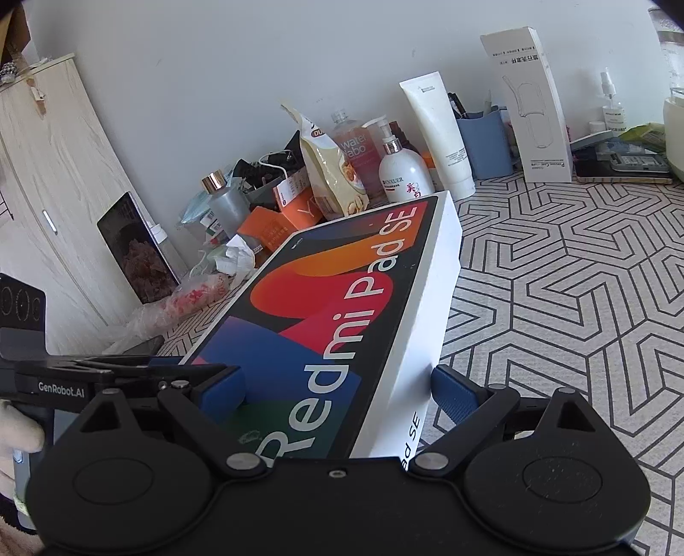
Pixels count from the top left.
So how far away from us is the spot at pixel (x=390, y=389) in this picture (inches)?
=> 4.2
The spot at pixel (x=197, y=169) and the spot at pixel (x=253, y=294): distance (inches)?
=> 28.5
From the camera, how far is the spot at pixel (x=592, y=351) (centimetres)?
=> 15.5
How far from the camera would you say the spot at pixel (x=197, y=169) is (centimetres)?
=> 76.4
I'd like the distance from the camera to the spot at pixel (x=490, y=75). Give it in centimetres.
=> 36.3
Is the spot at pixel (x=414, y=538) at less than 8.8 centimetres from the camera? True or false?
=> true
